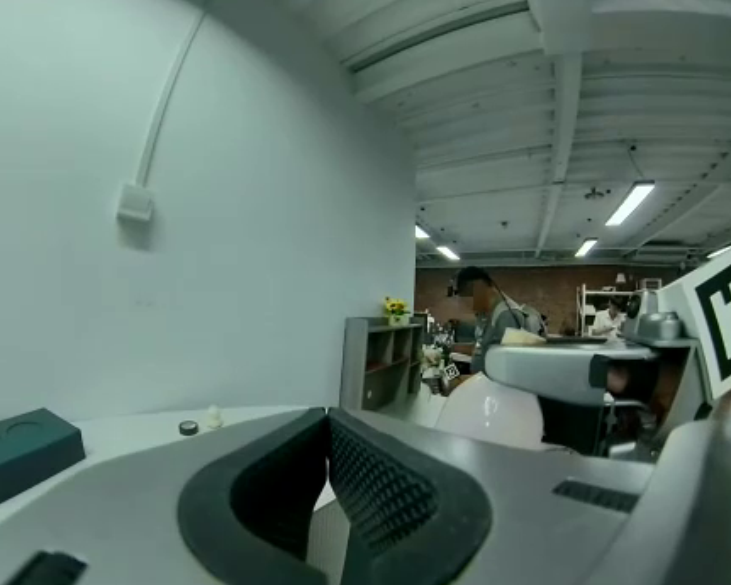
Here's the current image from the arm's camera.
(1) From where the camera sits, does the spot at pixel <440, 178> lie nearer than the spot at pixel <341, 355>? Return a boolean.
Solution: False
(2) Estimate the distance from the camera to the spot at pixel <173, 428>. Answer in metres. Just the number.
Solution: 0.52
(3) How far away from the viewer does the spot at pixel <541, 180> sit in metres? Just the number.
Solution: 2.58
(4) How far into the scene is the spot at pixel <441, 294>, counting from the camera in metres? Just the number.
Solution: 4.55
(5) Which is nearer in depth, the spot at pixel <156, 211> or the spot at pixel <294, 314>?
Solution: spot at pixel <156, 211>
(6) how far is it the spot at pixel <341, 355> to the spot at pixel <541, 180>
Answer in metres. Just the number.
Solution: 2.96
